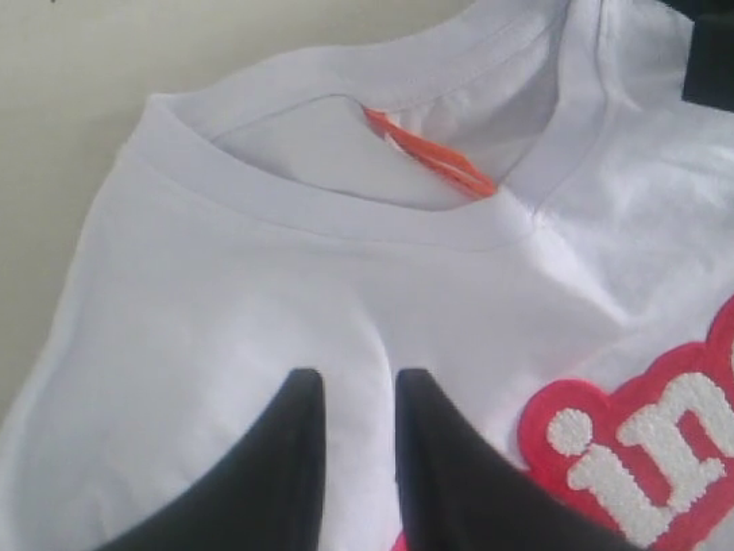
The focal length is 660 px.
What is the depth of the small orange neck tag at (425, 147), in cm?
23.8
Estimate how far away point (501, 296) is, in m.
0.244
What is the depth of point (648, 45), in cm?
26.2
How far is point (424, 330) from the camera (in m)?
0.237
